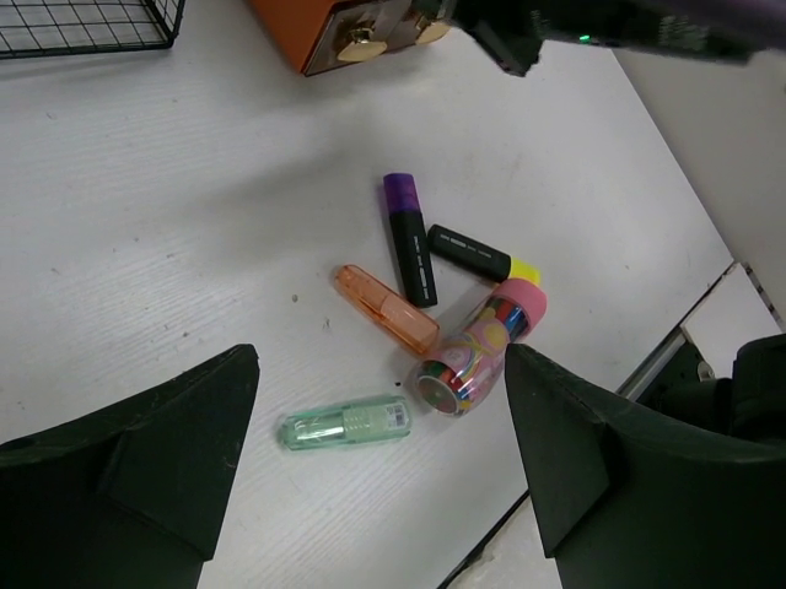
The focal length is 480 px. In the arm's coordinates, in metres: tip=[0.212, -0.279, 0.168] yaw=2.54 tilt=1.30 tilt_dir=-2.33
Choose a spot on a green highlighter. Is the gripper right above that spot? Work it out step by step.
Green highlighter: pixel (377, 417)
Going straight down, the gripper lands at: (255, 418)
Gap right in the image ~ 0.073 m
Gap up in the image ~ 0.004 m
Image right, in the arm's axes = (cos(yaw), sin(yaw)) = (cos(2.54), sin(2.54)) = (-0.824, 0.566)
Image up, in the arm's axes = (-sin(yaw), cos(yaw)) = (-0.566, -0.824)
Move = gap right * image right + gap up * image up = 0.073 * (-0.824, 0.566) + 0.004 * (-0.566, -0.824) = (-0.062, 0.038) m
Target = tip + move = (0.212, -0.279) + (-0.062, 0.038) = (0.150, -0.241) m
Length of the move = sqrt((-0.062)**2 + 0.038**2) = 0.073 m
Lined up (within 0.02 m)? 0.073 >= 0.02, so no
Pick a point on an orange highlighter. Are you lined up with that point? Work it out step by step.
Orange highlighter: pixel (413, 328)
Going straight down, the gripper lands at: (255, 418)
Gap right in the image ~ 0.099 m
Gap up in the image ~ 0.067 m
Image right, in the arm's axes = (cos(yaw), sin(yaw)) = (cos(2.54), sin(2.54)) = (-0.824, 0.566)
Image up, in the arm's axes = (-sin(yaw), cos(yaw)) = (-0.566, -0.824)
Move = gap right * image right + gap up * image up = 0.099 * (-0.824, 0.566) + 0.067 * (-0.566, -0.824) = (-0.119, 0.001) m
Target = tip + move = (0.212, -0.279) + (-0.119, 0.001) = (0.093, -0.278) m
Length of the move = sqrt((-0.119)**2 + 0.001**2) = 0.119 m
Lined up (within 0.02 m)? 0.119 >= 0.02, so no
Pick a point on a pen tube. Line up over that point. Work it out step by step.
Pen tube: pixel (405, 215)
Going straight down, the gripper lands at: (255, 418)
Gap right in the image ~ 0.091 m
Gap up in the image ~ 0.152 m
Image right, in the arm's axes = (cos(yaw), sin(yaw)) = (cos(2.54), sin(2.54)) = (-0.824, 0.566)
Image up, in the arm's axes = (-sin(yaw), cos(yaw)) = (-0.566, -0.824)
Move = gap right * image right + gap up * image up = 0.091 * (-0.824, 0.566) + 0.152 * (-0.566, -0.824) = (-0.161, -0.074) m
Target = tip + move = (0.212, -0.279) + (-0.161, -0.074) = (0.051, -0.353) m
Length of the move = sqrt((-0.161)**2 + (-0.074)**2) = 0.177 m
Already lined up (within 0.02 m)? 0.177 >= 0.02, so no
